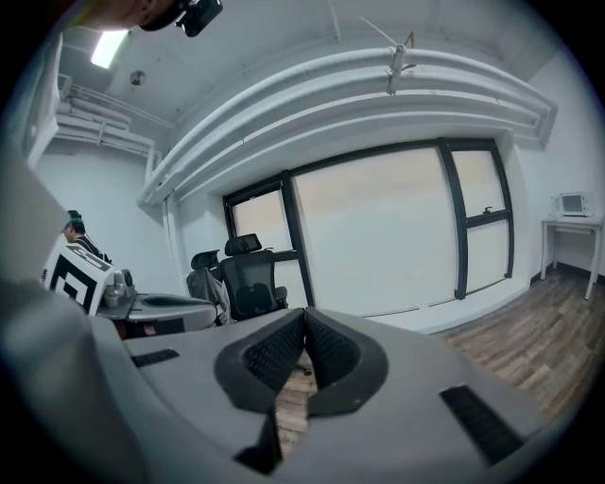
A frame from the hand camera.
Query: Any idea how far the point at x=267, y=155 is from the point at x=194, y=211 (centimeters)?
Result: 128.4 centimeters
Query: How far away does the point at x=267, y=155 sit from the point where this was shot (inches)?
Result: 49.4 inches
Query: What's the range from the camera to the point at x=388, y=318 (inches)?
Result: 49.4 inches
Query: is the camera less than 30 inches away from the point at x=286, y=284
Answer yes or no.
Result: No
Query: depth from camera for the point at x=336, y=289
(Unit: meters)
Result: 1.508 meters
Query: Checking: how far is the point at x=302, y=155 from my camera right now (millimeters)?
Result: 1247 millimeters
